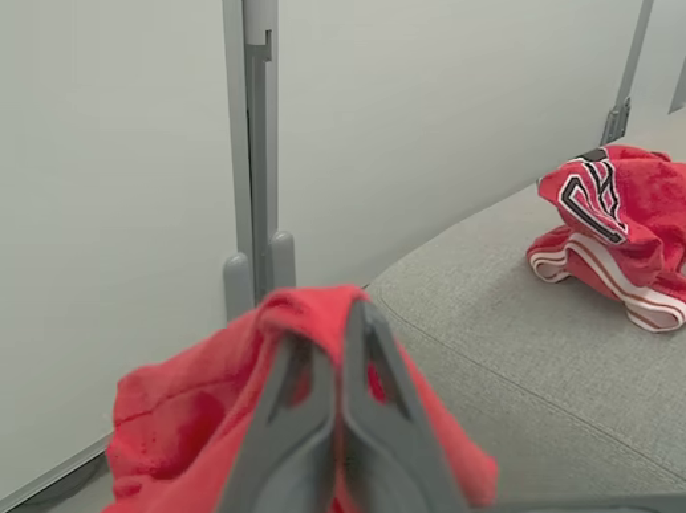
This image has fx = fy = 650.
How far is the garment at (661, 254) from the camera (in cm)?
50.1
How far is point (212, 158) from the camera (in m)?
0.730
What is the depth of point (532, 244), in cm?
58.1
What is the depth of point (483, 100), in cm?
112.0
